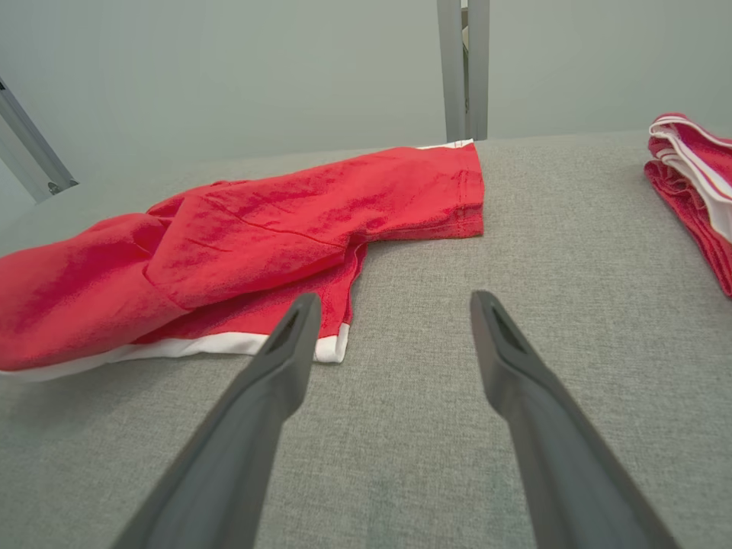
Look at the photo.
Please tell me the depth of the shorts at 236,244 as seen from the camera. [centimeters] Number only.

23.4

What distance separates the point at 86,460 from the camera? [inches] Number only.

8.1

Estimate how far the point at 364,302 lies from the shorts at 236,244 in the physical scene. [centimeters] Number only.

8.6

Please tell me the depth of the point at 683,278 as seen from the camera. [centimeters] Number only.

20.4

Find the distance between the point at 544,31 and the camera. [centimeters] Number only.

55.4

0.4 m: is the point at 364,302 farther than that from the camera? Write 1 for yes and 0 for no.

0

